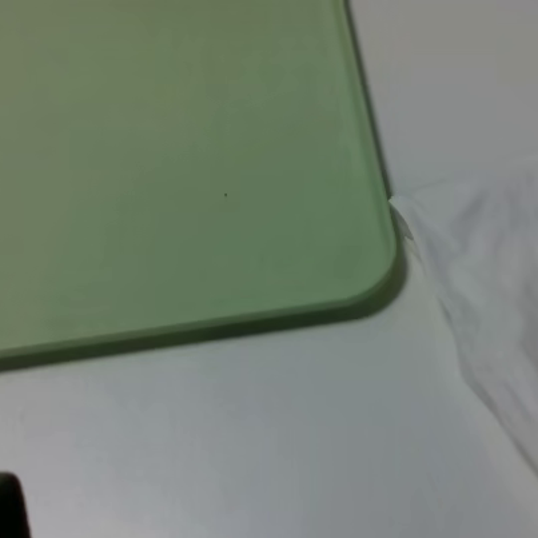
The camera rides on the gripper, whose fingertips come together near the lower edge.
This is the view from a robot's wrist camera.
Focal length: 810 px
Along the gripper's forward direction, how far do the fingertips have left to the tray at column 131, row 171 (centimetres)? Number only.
34.2
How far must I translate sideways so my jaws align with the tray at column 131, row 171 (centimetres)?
11.2 to the left
